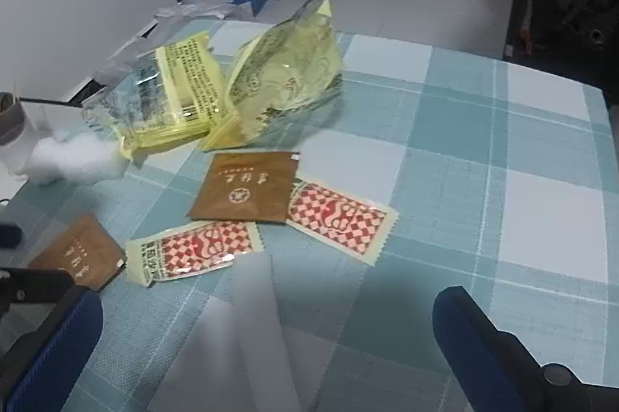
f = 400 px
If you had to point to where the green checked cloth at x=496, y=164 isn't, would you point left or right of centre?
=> left
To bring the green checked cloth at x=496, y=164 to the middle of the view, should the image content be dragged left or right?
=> left
